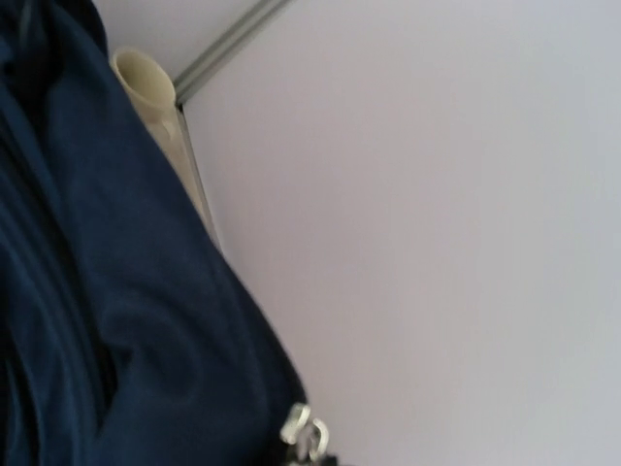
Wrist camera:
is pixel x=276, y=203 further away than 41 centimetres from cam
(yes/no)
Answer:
yes
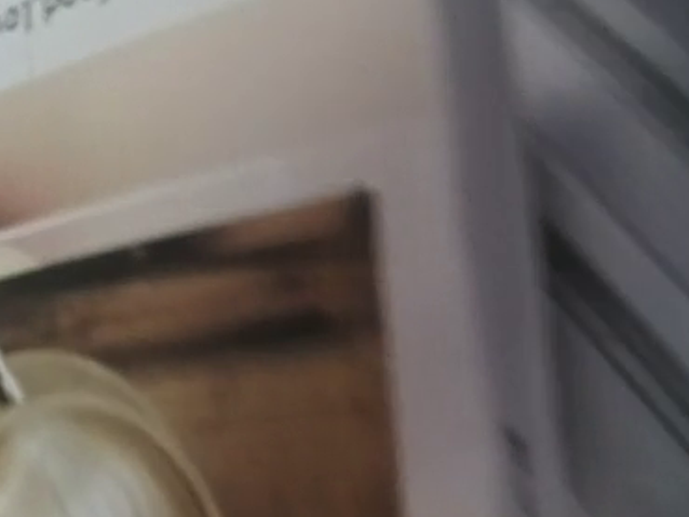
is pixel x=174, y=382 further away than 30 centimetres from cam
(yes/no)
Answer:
no
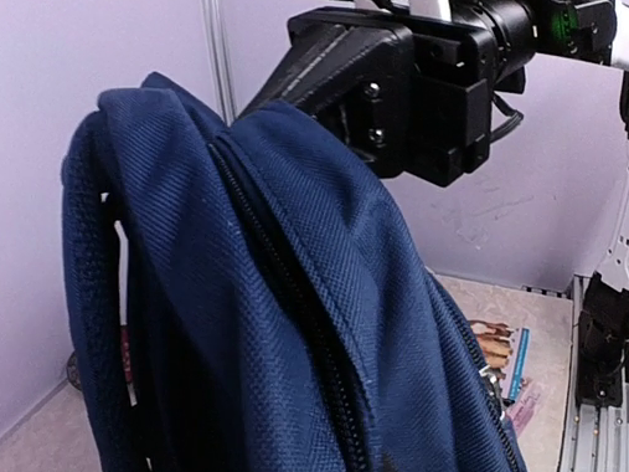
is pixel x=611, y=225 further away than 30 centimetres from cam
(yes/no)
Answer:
yes
